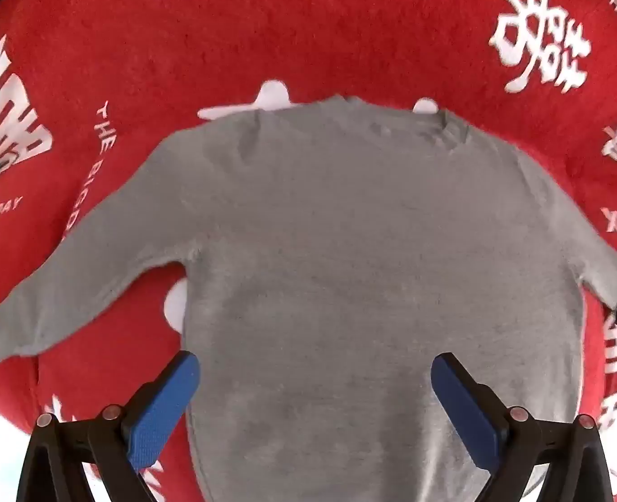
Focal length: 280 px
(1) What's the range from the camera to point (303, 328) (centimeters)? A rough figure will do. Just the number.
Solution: 20
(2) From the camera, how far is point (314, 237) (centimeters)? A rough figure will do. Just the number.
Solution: 22
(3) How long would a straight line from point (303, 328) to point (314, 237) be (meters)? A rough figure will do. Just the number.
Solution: 0.07
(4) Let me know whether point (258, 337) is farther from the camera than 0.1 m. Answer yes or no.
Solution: Yes.
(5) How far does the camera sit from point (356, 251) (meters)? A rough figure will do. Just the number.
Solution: 0.22
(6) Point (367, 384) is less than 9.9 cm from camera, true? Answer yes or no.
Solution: No.
